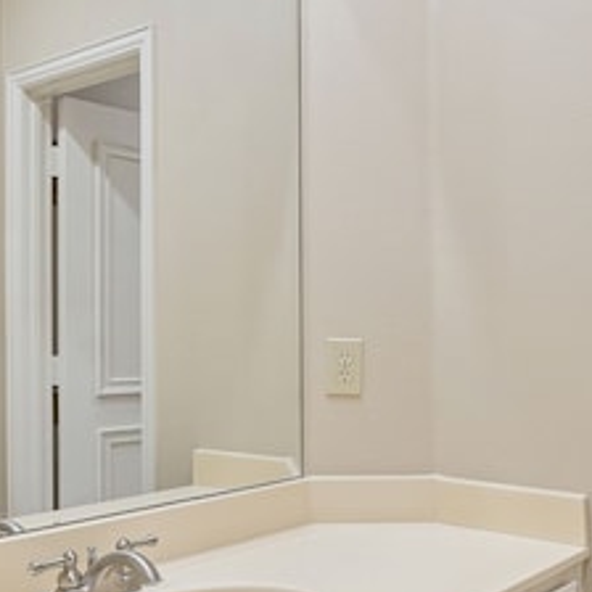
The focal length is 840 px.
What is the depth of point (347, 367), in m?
1.786
